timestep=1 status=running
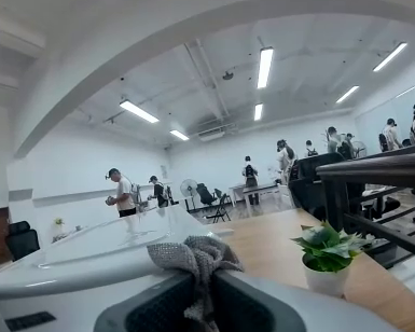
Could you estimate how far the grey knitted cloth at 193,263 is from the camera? Roughly 0.09 m
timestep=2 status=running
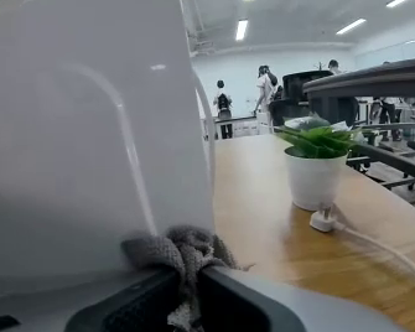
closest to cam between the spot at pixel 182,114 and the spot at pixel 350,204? The spot at pixel 182,114
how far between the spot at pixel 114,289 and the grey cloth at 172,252 Roughly 0.04 m
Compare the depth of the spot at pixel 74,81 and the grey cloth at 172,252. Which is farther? The grey cloth at 172,252
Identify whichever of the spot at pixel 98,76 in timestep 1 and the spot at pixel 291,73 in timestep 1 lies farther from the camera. The spot at pixel 291,73 in timestep 1
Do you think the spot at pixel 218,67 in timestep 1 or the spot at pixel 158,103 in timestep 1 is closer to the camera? The spot at pixel 218,67 in timestep 1
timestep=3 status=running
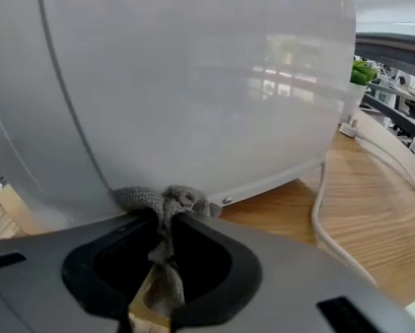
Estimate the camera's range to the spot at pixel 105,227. Roughly 0.07 m
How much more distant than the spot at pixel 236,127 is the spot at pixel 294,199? Roughly 0.07 m
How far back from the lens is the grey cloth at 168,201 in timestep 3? Roughly 0.11 m
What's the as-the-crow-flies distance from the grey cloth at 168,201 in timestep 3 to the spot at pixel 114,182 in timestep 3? Roughly 0.04 m
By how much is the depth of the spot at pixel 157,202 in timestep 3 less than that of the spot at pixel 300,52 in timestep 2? 4.55 m
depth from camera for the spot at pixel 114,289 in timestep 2 Roughly 0.07 m
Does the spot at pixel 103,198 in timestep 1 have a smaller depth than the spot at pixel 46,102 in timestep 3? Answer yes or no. No
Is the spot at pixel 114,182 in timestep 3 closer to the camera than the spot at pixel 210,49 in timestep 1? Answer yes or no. Yes
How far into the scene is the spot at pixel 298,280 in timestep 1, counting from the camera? Roughly 0.33 m
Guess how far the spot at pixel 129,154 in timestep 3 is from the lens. Roughly 0.09 m
